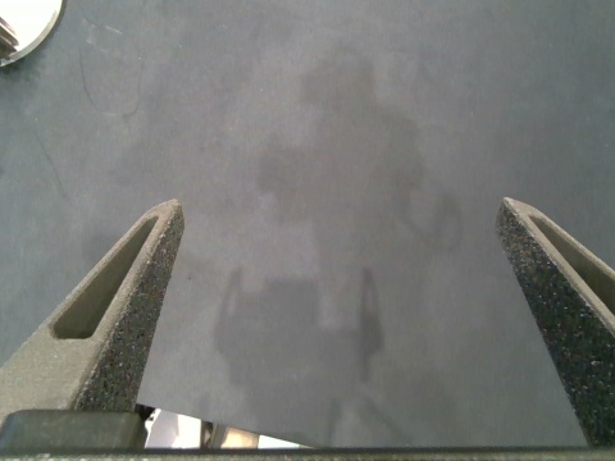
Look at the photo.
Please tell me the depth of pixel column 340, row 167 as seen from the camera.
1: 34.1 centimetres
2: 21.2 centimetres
1

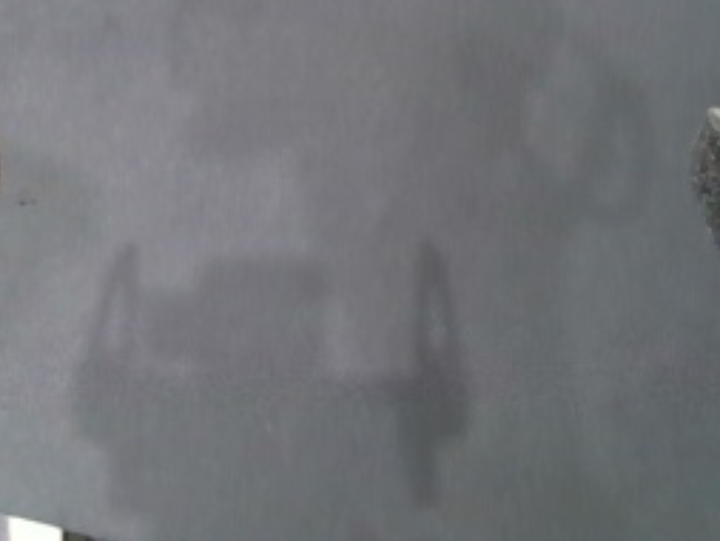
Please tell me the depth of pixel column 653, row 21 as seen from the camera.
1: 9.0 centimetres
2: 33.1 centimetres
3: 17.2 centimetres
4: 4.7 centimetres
2

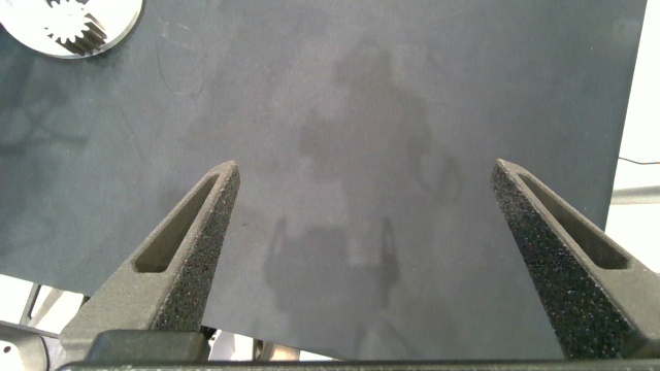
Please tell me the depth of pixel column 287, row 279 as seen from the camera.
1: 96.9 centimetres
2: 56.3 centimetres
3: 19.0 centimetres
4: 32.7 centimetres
4

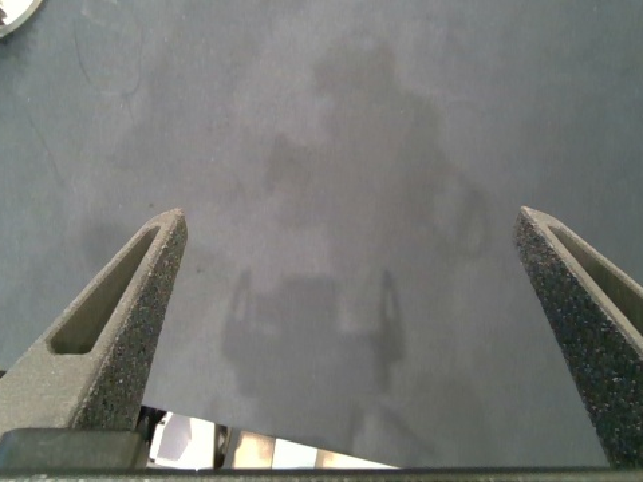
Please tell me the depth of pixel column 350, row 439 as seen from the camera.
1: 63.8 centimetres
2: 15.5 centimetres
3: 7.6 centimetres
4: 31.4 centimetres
4

